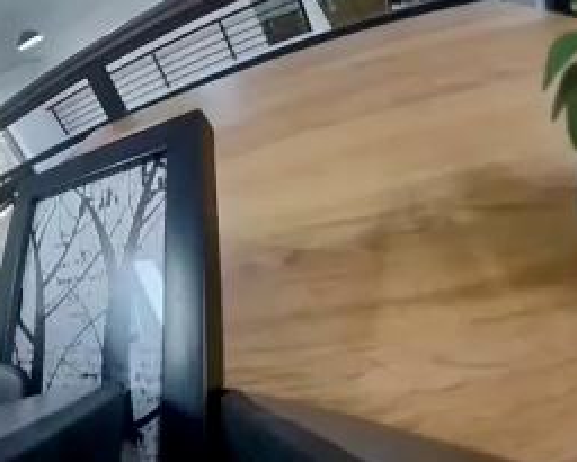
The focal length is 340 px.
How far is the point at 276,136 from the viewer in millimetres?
351

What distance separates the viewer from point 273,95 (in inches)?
18.58

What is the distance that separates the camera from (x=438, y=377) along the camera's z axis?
12.7cm

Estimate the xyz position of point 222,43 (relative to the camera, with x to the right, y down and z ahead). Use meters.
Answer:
(-0.913, -2.994, 4.995)

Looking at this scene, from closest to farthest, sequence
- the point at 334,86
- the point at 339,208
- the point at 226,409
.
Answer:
the point at 226,409 < the point at 339,208 < the point at 334,86

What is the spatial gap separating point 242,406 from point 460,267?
12.5cm

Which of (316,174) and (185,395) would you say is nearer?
(185,395)

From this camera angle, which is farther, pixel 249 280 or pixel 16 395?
pixel 249 280

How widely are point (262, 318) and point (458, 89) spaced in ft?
0.96

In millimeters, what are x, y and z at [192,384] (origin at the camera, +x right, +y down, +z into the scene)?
(-26, 46, 94)

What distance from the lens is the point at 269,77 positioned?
0.57 metres

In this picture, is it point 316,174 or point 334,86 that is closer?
point 316,174

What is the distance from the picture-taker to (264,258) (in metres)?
0.21

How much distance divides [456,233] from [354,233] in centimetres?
5.4

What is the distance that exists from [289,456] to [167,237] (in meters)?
0.07

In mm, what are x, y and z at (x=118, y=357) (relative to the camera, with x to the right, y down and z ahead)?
(-54, 43, 99)

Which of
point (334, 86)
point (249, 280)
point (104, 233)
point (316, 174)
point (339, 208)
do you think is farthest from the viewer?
point (334, 86)

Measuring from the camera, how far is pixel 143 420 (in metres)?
0.09

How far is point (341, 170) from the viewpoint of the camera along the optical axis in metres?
0.26

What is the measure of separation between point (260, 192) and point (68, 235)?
17.0cm

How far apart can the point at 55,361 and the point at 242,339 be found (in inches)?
3.40

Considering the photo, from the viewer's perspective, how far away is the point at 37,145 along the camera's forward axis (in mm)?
5076

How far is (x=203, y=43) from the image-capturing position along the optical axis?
493.1cm
